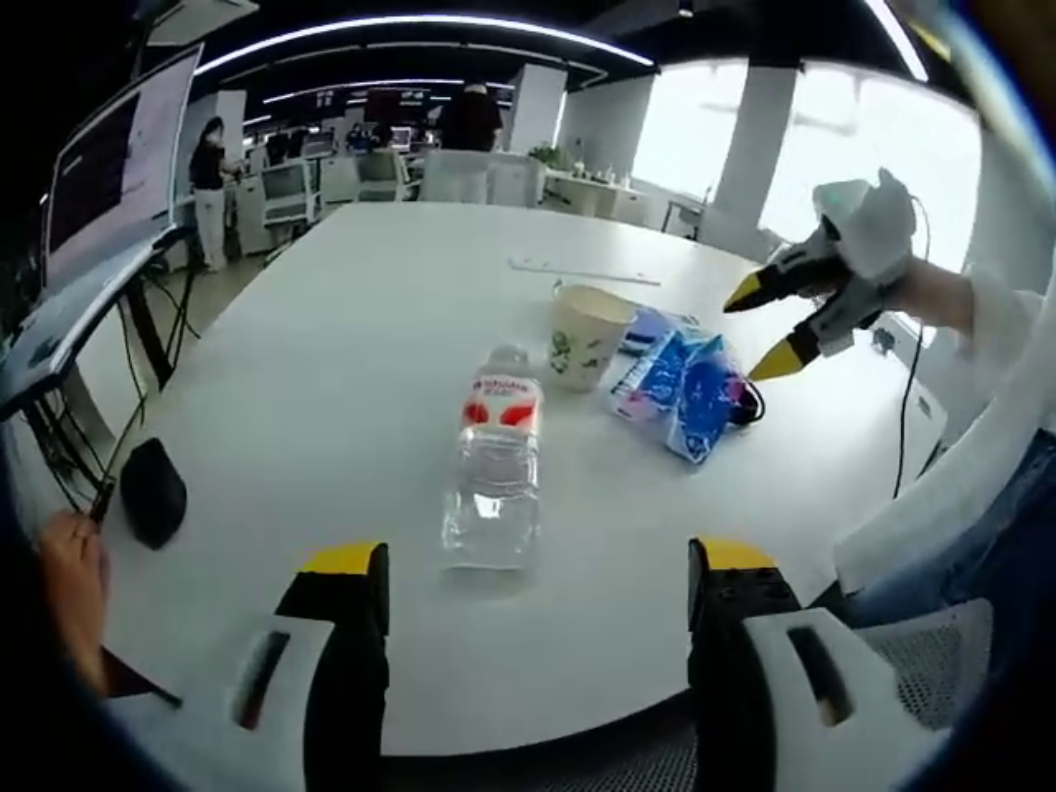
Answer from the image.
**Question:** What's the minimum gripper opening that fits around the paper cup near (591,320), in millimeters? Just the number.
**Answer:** 61

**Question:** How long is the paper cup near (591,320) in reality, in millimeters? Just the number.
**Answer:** 98

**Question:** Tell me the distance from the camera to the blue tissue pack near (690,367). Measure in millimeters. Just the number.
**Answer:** 308

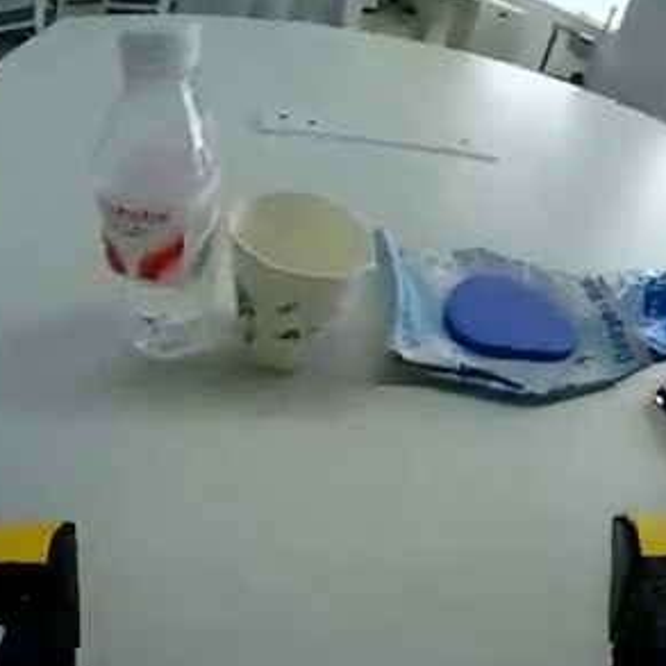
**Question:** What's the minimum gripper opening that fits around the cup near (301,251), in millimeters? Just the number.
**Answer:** 57

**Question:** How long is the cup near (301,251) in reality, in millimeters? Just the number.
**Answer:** 96

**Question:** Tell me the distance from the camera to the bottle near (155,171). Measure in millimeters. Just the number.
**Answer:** 178

